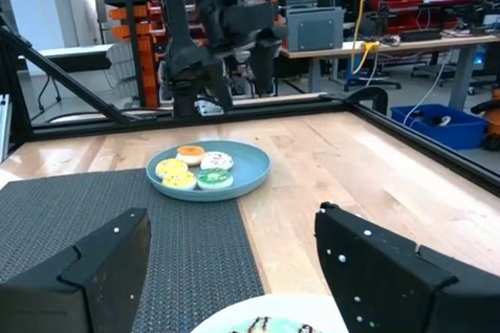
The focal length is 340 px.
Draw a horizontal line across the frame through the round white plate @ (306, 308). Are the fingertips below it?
no
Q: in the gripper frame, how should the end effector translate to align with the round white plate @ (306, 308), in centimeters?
right 6.6 cm and down 13.4 cm
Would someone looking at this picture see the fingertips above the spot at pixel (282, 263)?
yes
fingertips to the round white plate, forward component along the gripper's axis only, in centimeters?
~9.8 cm
